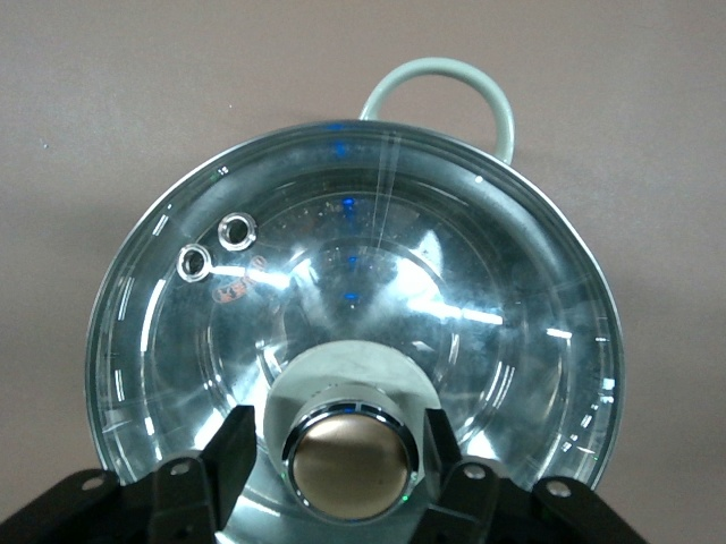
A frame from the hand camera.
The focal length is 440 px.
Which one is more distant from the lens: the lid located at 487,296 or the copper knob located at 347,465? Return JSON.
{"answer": "lid"}
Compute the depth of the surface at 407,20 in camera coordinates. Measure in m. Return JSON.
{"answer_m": 0.30}
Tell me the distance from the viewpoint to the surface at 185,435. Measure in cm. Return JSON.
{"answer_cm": 22}
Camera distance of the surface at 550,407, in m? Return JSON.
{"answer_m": 0.21}
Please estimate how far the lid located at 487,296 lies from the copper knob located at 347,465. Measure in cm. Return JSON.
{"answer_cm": 12}
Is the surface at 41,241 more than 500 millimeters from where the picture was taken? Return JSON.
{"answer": false}
